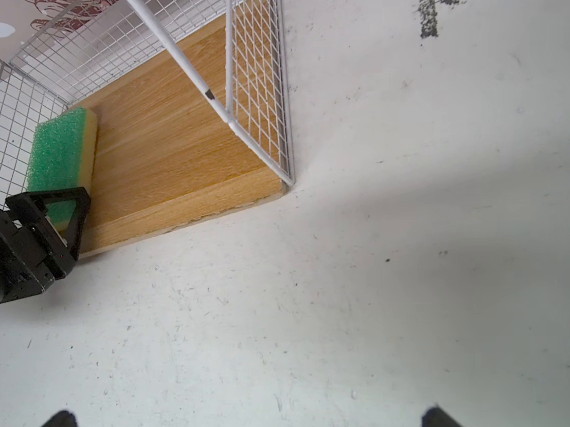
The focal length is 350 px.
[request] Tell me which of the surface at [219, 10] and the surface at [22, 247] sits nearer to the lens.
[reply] The surface at [22, 247].
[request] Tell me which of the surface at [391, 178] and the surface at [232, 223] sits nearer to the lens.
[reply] The surface at [391, 178].
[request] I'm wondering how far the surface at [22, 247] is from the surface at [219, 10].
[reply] 27.3 centimetres.
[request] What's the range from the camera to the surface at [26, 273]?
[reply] 23.4 centimetres.
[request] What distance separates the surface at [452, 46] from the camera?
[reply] 23.0 centimetres.
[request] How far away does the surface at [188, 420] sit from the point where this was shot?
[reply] 21.9 centimetres.
